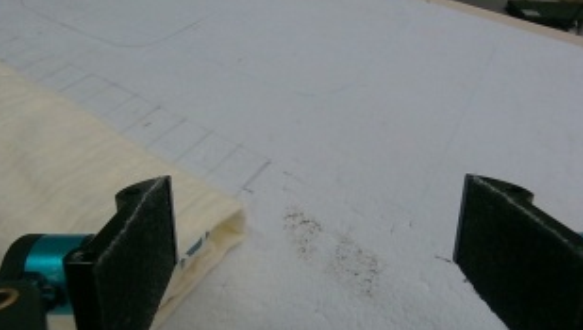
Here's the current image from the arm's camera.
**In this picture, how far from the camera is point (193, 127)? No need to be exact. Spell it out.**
two hundred twenty-nine millimetres

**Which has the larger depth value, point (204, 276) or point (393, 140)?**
point (393, 140)

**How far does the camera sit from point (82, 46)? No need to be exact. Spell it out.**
two hundred eighty-three millimetres

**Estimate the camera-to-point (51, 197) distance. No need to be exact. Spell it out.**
one hundred fifty-seven millimetres

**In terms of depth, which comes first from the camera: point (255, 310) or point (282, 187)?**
point (255, 310)

